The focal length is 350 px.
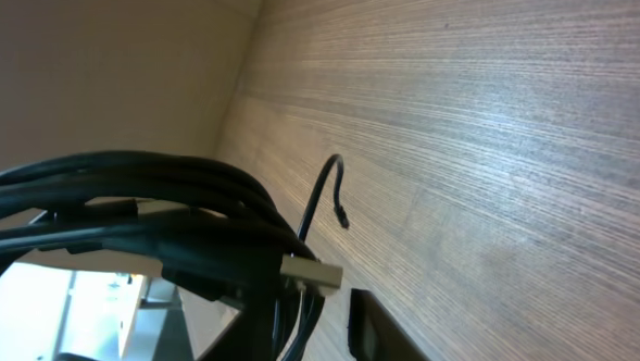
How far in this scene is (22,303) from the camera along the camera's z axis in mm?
2078

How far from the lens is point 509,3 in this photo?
0.266 metres

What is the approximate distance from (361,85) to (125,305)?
2273 millimetres

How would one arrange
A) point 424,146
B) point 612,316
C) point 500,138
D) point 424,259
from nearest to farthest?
point 612,316, point 500,138, point 424,259, point 424,146

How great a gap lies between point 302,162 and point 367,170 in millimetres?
136

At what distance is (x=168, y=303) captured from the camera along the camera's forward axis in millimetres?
2438

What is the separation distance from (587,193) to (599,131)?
0.120 ft

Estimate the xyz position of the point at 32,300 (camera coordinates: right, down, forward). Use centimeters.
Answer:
(-174.0, 72.6, 209.6)

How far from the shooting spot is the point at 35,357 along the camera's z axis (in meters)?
2.177

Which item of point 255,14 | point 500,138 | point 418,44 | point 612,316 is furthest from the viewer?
point 255,14

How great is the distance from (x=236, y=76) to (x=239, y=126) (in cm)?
14.9

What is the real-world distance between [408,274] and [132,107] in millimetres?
677

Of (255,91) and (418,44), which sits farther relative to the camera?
(255,91)

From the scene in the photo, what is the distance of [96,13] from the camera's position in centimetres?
65.2

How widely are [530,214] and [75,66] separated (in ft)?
2.573

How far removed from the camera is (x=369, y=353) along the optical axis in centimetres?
7.0

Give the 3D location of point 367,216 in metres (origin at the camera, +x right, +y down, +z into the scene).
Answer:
(0.047, 0.036, 0.351)

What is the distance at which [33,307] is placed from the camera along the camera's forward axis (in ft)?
6.912

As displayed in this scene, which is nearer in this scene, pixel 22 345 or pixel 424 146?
pixel 424 146

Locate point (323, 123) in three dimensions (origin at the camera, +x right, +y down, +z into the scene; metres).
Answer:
(0.004, -0.074, 0.456)

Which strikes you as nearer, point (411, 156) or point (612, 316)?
point (612, 316)

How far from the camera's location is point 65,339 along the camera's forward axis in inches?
87.80

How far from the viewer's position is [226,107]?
0.815m
